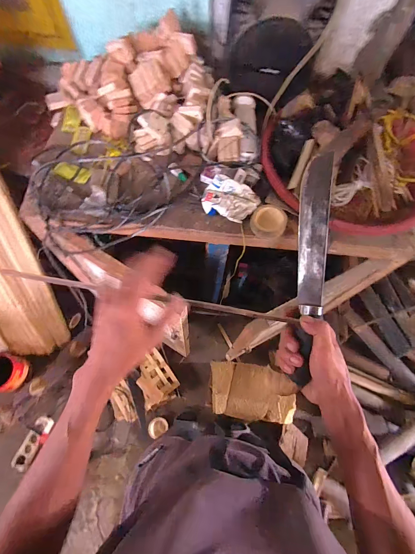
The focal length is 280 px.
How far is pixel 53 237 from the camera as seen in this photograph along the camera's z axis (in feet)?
2.318

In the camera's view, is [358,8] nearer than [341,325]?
Yes

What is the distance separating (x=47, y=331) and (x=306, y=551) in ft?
4.078

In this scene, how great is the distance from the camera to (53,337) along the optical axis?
1.237m

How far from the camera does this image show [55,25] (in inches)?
33.78

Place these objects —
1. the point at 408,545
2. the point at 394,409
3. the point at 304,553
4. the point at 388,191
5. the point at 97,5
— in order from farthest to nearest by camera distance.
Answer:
the point at 394,409 → the point at 97,5 → the point at 388,191 → the point at 408,545 → the point at 304,553

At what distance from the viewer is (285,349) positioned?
376 millimetres

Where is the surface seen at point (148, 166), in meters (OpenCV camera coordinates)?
(-0.160, -0.299, 0.762)

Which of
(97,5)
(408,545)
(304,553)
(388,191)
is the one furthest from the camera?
(97,5)

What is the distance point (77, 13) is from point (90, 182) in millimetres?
537

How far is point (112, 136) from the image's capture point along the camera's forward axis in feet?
2.512

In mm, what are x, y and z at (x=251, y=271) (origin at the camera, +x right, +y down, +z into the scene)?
(177, -21, 1126)

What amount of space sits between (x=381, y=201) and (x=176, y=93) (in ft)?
2.041

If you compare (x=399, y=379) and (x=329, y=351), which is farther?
(x=399, y=379)

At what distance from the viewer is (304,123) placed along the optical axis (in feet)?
2.565

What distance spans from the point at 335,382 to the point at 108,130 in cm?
78.8

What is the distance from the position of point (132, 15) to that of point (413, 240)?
0.994 m

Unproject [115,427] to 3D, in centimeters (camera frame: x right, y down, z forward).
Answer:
(-38.7, 63.5, 119.1)

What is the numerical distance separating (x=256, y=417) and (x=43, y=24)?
1521 mm

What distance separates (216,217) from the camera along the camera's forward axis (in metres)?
0.705

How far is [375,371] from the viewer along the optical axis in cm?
132.9

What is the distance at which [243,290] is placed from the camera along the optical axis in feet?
3.758

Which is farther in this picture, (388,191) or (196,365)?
(196,365)
